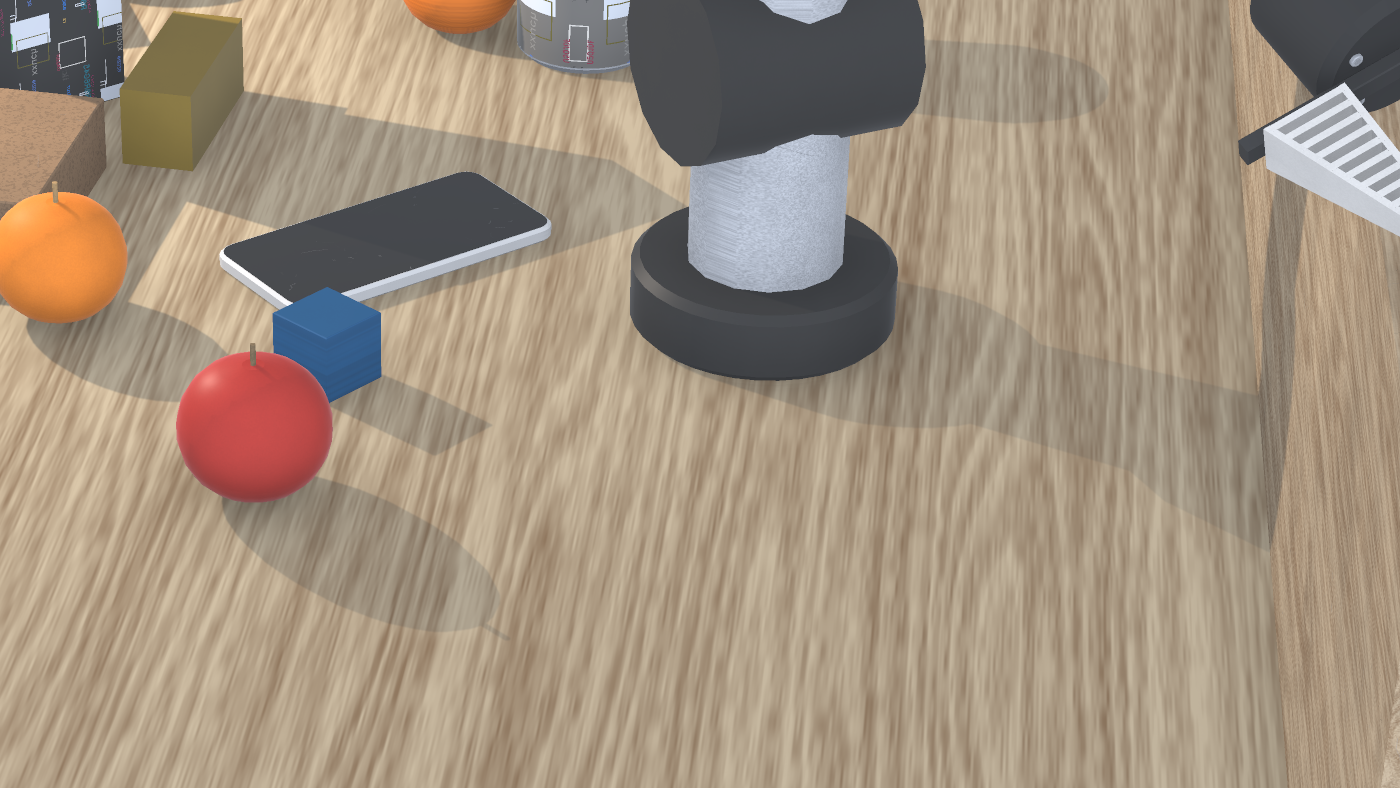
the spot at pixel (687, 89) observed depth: 182 cm.
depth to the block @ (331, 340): 183 cm.
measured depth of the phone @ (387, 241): 196 cm.
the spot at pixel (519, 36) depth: 217 cm.
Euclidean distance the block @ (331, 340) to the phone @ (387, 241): 15 cm.
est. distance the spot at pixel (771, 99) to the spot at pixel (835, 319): 12 cm.
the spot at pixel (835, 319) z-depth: 186 cm.
